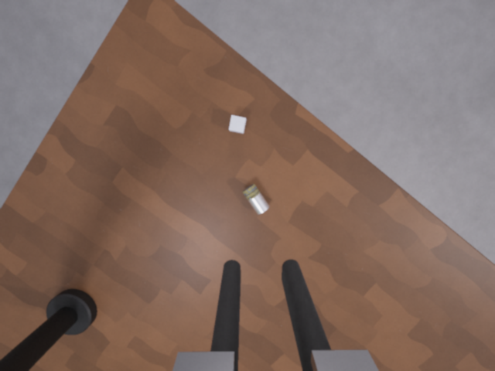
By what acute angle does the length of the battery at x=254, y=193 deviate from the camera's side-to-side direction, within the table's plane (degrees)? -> 56
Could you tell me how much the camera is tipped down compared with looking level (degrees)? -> 81
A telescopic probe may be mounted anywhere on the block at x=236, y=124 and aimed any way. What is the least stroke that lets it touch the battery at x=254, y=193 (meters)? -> 0.09
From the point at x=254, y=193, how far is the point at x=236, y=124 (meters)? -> 0.12
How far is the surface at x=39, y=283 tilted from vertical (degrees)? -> 90
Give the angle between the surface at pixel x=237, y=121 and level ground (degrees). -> 0
